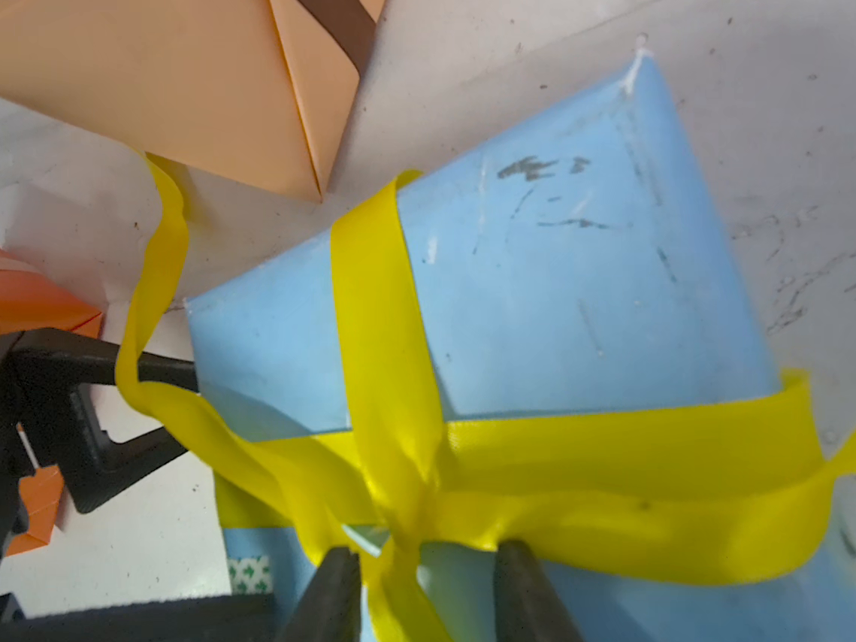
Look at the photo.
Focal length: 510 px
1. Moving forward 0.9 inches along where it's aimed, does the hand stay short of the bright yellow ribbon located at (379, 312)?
yes
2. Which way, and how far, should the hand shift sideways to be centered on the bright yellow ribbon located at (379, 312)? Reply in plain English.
The side offset from the fingertips to the bright yellow ribbon located at (379, 312) works out to 0.4 inches to the left.
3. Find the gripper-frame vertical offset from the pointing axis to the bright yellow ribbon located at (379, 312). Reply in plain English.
For the arm to point straight at the bright yellow ribbon located at (379, 312), its up/down shift in the gripper's own frame is 1.3 inches up.
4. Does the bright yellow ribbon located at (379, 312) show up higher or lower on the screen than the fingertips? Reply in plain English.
In the photo, the bright yellow ribbon located at (379, 312) appears higher than the fingertips.
